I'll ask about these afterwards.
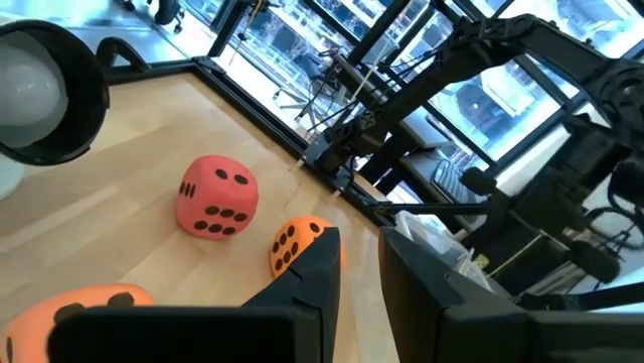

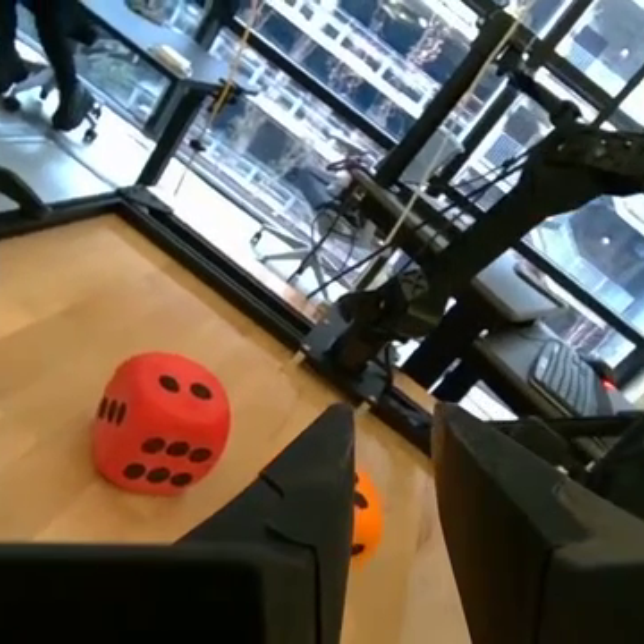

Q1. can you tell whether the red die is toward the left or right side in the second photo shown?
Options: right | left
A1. left

